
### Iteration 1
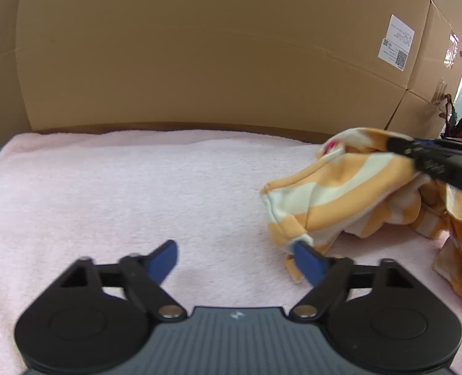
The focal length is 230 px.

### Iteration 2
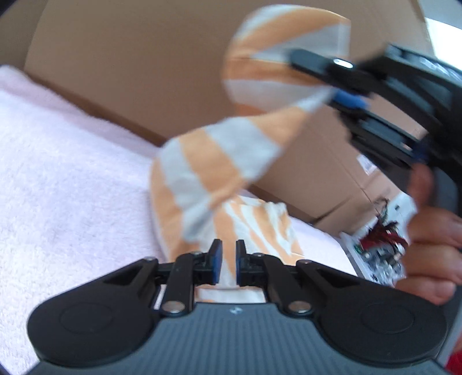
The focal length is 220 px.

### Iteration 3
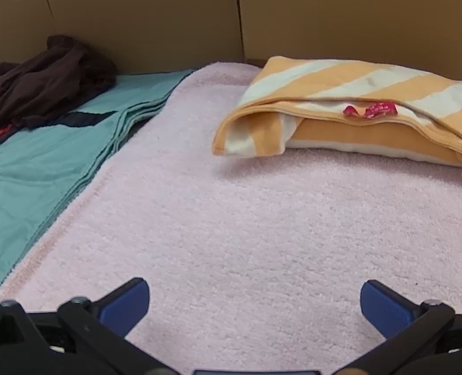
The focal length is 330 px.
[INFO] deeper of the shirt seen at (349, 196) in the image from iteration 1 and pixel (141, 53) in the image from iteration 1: pixel (141, 53) in the image from iteration 1
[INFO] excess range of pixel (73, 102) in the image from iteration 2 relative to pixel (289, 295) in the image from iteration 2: 5.2 in
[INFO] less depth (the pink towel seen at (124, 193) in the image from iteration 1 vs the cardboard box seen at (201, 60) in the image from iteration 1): the pink towel
